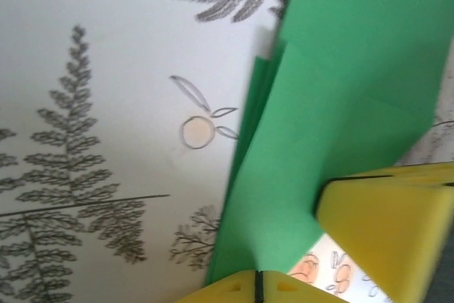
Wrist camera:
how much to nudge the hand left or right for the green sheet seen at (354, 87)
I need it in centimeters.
right: 3.2cm

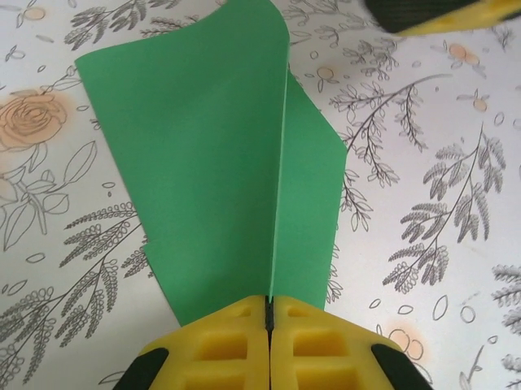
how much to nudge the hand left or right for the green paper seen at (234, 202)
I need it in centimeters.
left: 1.4cm

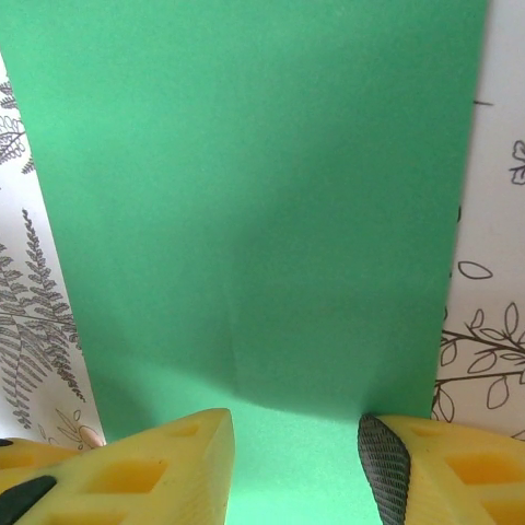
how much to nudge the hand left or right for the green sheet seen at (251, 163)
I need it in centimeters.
left: 1.1cm

